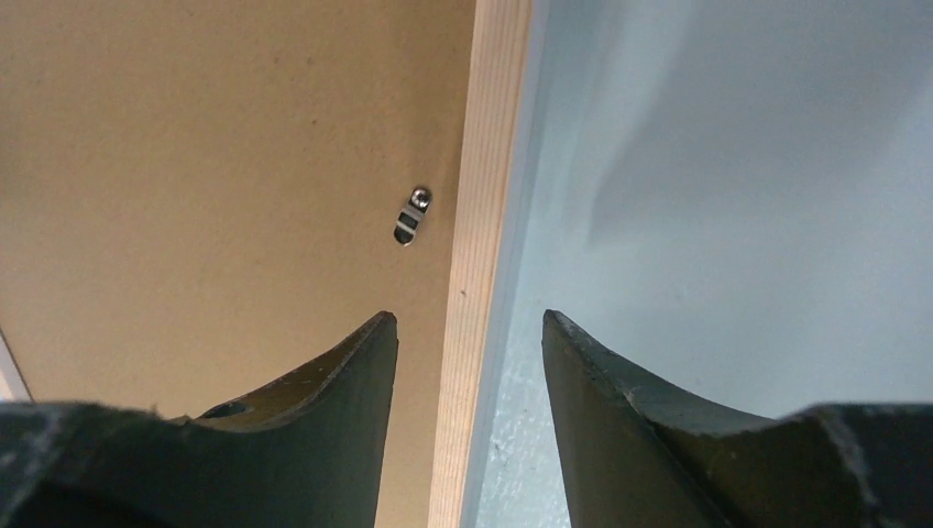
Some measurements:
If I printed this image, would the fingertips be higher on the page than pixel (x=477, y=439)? Yes.
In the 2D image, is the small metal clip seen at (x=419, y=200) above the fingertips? Yes.
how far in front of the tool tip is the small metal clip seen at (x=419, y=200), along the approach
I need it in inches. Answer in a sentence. The forward distance from the fingertips along the gripper's axis to the small metal clip seen at (x=419, y=200) is 1.6 in.
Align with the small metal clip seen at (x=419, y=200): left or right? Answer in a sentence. With the gripper as reference, the small metal clip seen at (x=419, y=200) sits to the left.
